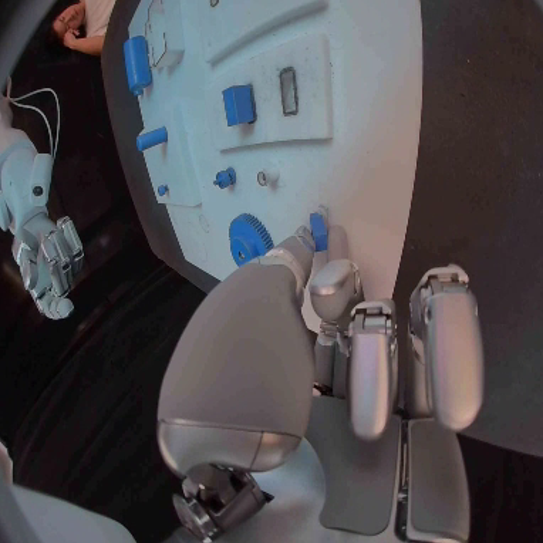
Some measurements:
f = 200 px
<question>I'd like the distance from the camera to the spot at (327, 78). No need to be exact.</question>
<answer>It's about 0.09 metres away.</answer>
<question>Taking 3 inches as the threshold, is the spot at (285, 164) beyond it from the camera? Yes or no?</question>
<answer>yes</answer>
